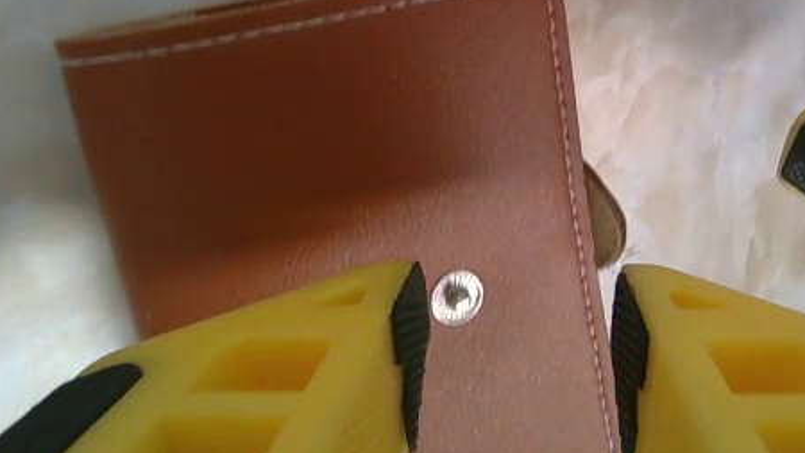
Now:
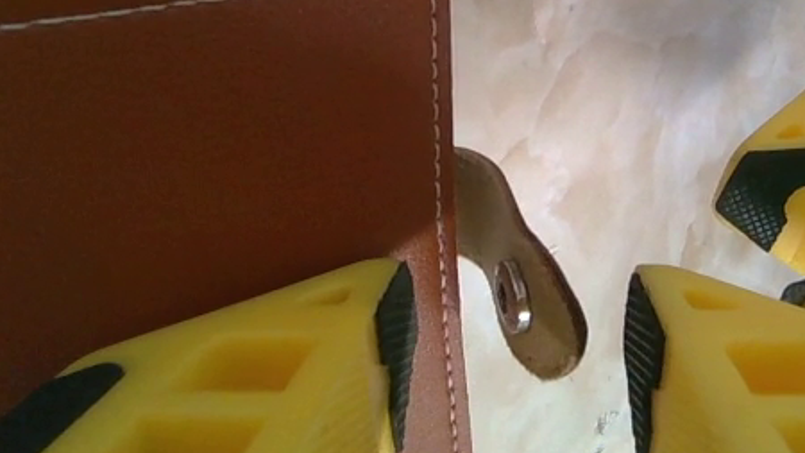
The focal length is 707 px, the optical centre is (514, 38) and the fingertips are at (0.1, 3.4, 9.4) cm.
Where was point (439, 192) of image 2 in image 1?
[570, 179]
